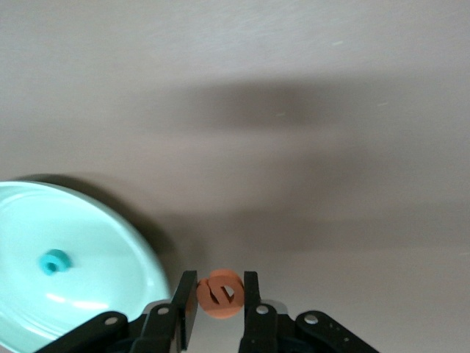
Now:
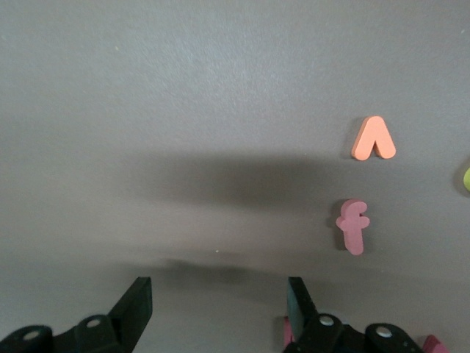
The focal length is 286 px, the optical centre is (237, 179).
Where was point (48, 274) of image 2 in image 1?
[312, 286]
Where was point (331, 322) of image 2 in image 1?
on the gripper
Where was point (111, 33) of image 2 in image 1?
[378, 89]
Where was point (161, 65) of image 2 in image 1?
[424, 109]
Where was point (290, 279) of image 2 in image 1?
on the gripper
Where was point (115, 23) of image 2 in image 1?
[382, 80]
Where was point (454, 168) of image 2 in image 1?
out of view
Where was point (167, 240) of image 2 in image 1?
[419, 249]
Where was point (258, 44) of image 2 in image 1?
out of view
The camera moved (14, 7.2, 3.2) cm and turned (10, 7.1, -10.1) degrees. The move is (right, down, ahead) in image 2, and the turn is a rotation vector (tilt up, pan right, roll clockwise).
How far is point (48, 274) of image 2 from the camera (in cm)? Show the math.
Same point in image 1: (312, 286)
Lens distortion: small
With the camera's turn undone = (312, 286) rotated by (-10, -7.1, 10.1) degrees = (255, 354)
Shift in x = 255 − 48 = 207 px
Pixels from centre = 255 − 237 = 18 px
Depth = (focal length × move right − pixels from centre × move ahead) ÷ shift = (286 × 14 − 18 × 3.2) ÷ 207 = (4004 − 57.6) ÷ 207 = 3946.4 ÷ 207 = 19.1 cm
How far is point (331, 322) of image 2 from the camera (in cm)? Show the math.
Same point in image 1: it moves with the camera, so can't triangulate
Depth by eye ≈ 10.7 cm
